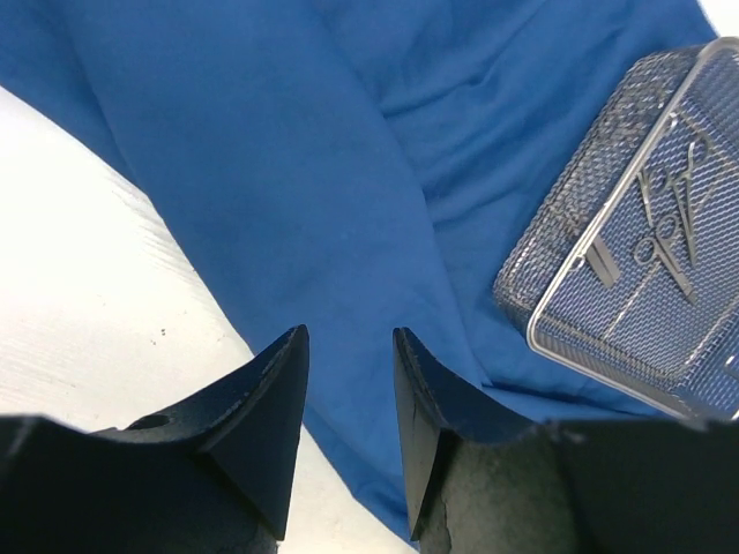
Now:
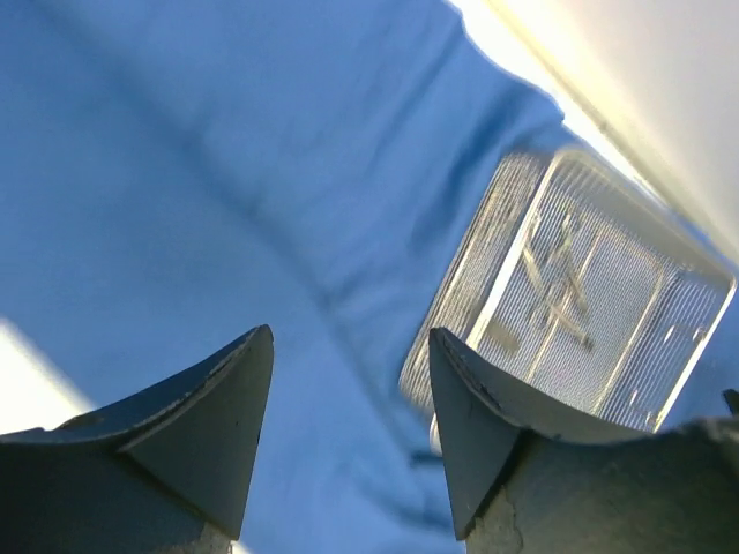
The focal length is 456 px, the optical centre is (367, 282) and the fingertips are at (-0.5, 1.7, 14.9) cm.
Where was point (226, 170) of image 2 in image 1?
out of view
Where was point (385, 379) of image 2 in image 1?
[476, 279]
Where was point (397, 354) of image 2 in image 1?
[495, 257]
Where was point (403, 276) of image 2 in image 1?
[514, 169]
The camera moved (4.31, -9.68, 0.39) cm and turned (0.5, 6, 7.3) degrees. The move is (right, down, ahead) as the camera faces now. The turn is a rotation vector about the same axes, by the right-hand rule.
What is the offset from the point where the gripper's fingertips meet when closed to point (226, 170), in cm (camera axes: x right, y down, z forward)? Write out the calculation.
In image 1: out of view, so can't triangulate
Depth by eye ≈ 28.2 cm
Right of the camera = (x - centre x) × depth / focal length = (226 - 367) × 28.2 / 456 = -8.7 cm
Down from the camera = (y - centre y) × depth / focal length = (170 - 282) × 28.2 / 456 = -6.9 cm
From the fingertips = (right, down, depth) - fingertips = (-8.7, -6.9, 28.2) - (-0.5, 1.7, 14.9) = (-8.2, -8.6, 13.3) cm
Between the fingers? no
